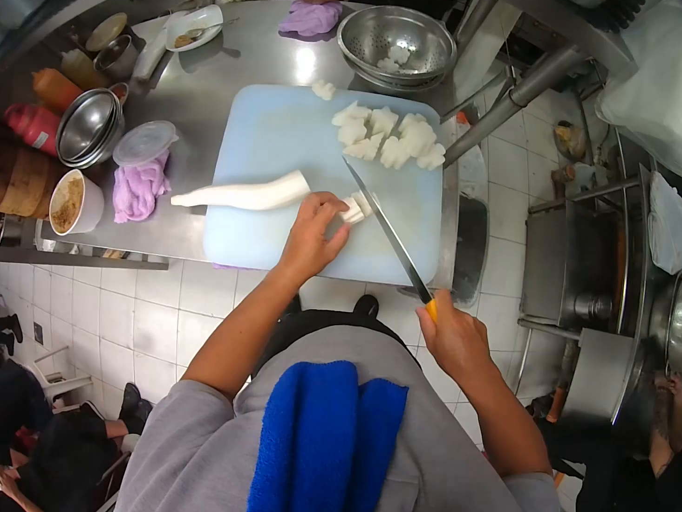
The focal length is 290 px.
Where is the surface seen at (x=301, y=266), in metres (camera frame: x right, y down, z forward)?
(-0.053, 0.014, 0.388)

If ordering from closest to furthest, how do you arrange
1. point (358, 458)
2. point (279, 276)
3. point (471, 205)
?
point (358, 458), point (279, 276), point (471, 205)

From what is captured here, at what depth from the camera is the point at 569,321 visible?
95.2cm

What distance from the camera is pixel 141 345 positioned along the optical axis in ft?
4.095

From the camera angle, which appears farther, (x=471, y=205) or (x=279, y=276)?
(x=471, y=205)

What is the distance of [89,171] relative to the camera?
429 millimetres

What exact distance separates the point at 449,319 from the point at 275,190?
0.988ft

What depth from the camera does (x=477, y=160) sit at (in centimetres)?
84.5

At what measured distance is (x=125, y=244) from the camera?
0.461 m

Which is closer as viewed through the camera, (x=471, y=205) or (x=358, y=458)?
(x=358, y=458)

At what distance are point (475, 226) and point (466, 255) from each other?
0.350 ft

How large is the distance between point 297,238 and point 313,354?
16.1cm

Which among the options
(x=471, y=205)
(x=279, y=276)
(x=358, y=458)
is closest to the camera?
(x=358, y=458)

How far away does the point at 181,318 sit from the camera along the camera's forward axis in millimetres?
1272

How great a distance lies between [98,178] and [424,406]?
2.387ft

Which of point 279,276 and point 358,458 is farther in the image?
point 279,276

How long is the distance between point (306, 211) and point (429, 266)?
215mm

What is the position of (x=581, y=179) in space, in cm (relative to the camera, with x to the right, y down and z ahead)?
(153.5, -50.1, 130.0)

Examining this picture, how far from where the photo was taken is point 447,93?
0.511 meters

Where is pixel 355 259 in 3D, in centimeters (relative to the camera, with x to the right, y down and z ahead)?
(2.3, 0.5, 45.8)

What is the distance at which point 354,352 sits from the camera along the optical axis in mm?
357

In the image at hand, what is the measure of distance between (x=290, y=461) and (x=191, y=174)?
529 millimetres

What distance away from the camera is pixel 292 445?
17.3 cm
